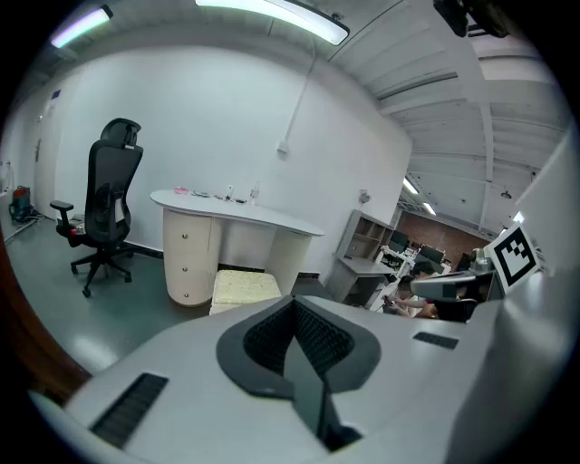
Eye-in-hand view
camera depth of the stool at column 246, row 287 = 0.646 metres
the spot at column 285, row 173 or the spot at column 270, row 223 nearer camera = the spot at column 270, row 223
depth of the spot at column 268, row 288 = 0.698 metres
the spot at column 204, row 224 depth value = 0.654 metres
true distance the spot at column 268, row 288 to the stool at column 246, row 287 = 0.122 metres
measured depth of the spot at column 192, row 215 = 0.595 metres
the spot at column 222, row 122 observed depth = 0.865 metres
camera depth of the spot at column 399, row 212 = 5.415 metres
